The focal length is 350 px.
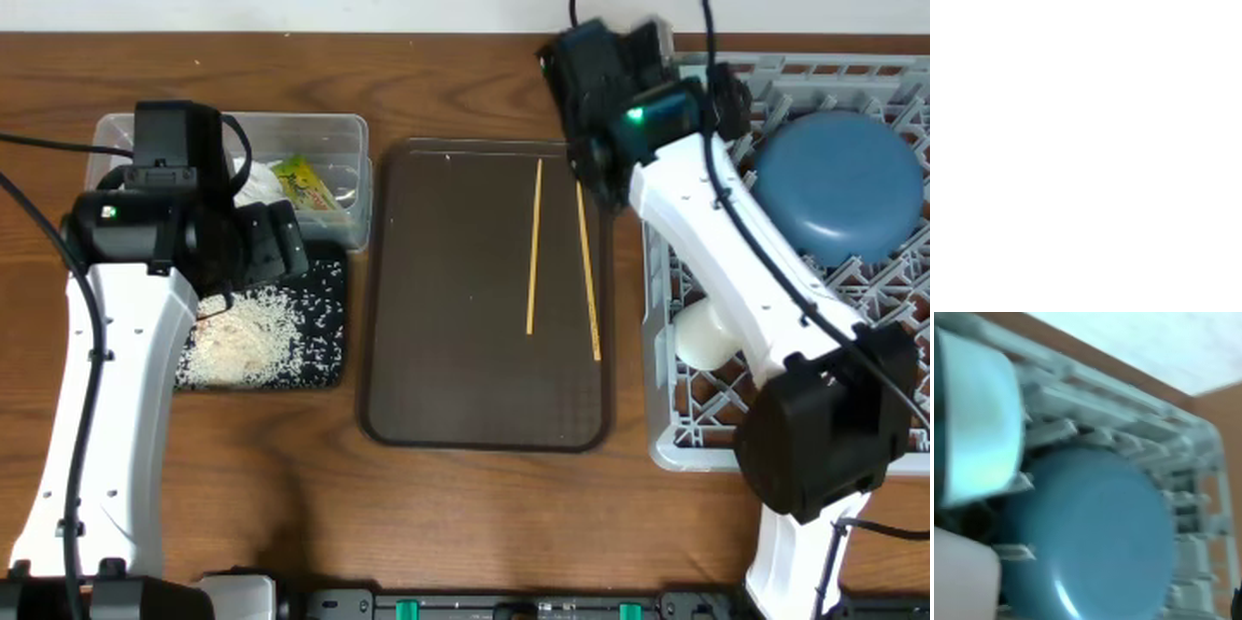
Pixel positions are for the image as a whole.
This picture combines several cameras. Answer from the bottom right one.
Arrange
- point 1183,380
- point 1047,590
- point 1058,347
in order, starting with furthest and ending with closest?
1. point 1183,380
2. point 1058,347
3. point 1047,590

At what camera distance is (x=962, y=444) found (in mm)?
187

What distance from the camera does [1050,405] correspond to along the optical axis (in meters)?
0.372

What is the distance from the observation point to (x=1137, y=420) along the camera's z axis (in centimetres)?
45.9

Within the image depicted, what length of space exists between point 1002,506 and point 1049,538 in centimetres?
6.0

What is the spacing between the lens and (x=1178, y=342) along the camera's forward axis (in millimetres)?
528

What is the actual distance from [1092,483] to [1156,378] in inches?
15.65

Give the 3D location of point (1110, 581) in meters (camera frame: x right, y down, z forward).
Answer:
(0.018, 0.099, 0.298)

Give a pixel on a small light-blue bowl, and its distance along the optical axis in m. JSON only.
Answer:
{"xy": [975, 418], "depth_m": 0.190}

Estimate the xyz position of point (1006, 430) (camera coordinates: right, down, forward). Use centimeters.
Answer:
(-4.9, -2.1, 20.7)

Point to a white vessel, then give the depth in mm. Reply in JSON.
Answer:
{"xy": [943, 601], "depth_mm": 171}

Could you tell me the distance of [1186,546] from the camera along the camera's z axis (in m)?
0.534

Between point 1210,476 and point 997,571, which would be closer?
point 997,571

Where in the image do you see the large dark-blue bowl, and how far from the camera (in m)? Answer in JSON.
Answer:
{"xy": [1087, 555], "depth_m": 0.285}

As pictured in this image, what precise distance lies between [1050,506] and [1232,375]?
0.511 meters

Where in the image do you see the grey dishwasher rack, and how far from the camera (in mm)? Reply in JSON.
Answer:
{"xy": [1200, 446], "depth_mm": 551}

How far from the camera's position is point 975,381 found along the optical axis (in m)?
0.195

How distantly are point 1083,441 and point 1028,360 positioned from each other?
4.27 inches

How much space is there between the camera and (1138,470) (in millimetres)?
356

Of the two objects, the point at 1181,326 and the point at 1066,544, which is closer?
the point at 1066,544

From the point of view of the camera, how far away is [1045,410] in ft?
1.242
